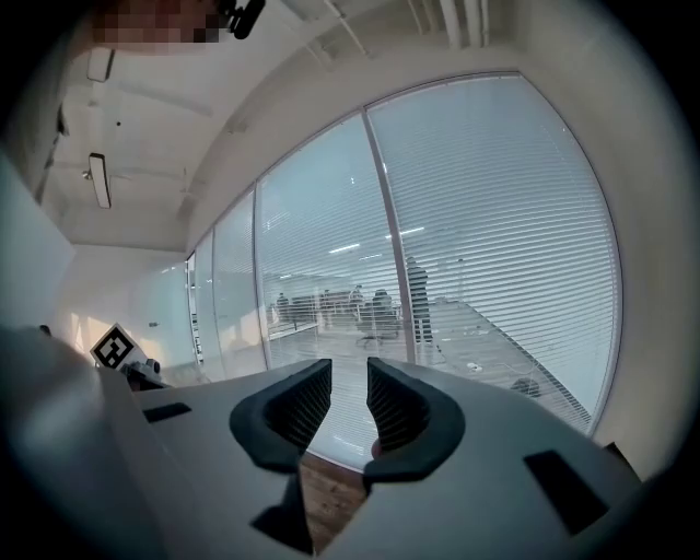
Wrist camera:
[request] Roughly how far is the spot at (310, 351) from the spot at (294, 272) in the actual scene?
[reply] ~49.6 cm
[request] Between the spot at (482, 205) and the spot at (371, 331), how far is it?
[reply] ~74.5 cm
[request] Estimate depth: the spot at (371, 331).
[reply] ~76.1 cm
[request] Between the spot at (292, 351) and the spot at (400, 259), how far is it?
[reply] ~87.9 cm
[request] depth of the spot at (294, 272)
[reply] ~101.0 cm
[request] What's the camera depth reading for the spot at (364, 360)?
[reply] ~77.0 cm
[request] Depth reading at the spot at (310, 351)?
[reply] ~93.4 cm
